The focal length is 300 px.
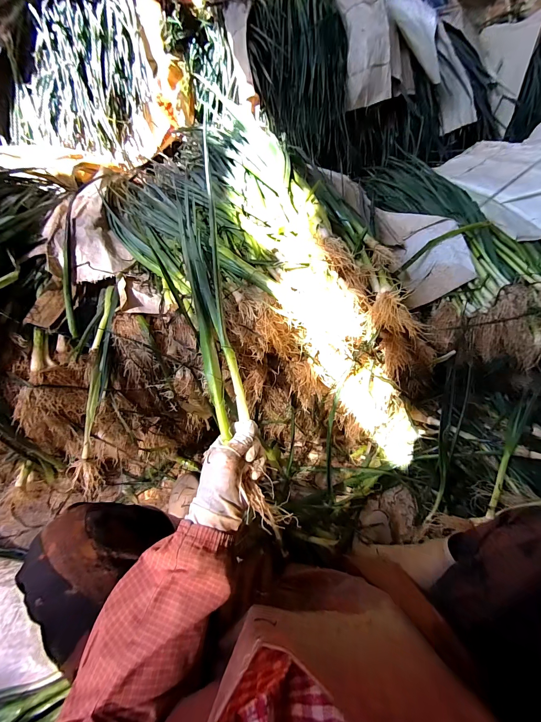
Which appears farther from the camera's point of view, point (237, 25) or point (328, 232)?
point (237, 25)

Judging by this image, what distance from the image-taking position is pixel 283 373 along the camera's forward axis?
0.656 metres

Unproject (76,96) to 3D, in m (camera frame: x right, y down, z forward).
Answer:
(-0.608, -0.828, 0.926)

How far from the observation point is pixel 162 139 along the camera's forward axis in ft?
3.390

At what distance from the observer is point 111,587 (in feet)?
0.987

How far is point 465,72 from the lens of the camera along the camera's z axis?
1234mm

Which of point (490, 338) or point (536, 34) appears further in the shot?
point (536, 34)

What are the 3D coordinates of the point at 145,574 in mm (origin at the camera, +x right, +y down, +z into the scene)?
(-129, 220, 305)

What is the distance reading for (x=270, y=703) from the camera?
0.180m

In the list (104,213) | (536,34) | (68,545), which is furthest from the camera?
(536,34)

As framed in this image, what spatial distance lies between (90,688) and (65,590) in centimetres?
8.1

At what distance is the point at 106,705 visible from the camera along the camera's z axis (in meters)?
0.236

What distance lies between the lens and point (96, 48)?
92.8 cm

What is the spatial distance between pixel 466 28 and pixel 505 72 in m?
0.262

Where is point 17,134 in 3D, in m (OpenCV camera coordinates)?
(-0.897, -0.804, 1.046)

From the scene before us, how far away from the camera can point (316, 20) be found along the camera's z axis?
3.295 feet

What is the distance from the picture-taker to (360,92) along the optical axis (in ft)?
3.566

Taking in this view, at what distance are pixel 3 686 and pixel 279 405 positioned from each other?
2.452 feet

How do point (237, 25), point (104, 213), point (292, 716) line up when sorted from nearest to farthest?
point (292, 716), point (104, 213), point (237, 25)

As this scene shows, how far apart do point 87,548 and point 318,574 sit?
0.296 metres

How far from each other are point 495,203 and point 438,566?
2.976 feet

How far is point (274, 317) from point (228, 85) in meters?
1.124

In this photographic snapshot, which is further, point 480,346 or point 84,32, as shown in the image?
point 84,32
